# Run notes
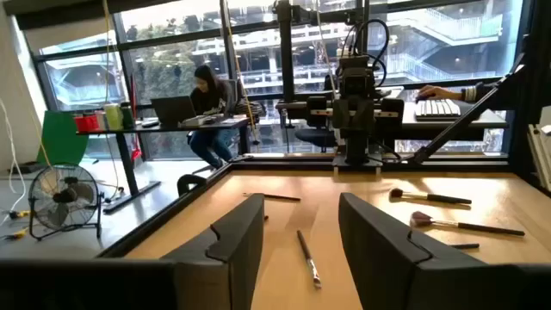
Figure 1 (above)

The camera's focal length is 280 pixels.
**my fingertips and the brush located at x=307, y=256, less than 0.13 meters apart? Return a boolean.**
false

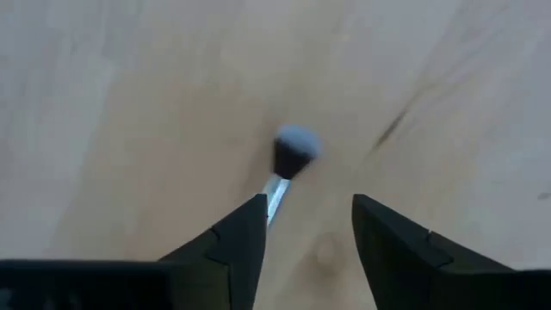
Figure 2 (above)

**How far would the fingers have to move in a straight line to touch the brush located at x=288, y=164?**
~0.045 meters

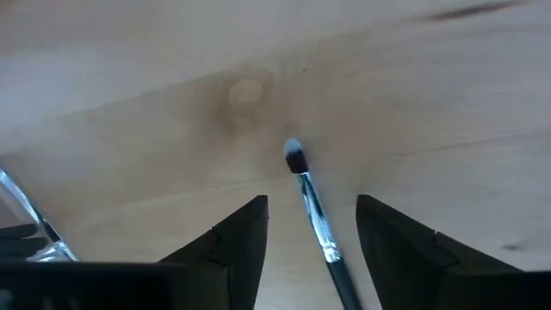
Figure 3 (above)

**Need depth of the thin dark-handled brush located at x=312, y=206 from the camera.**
~0.116 meters

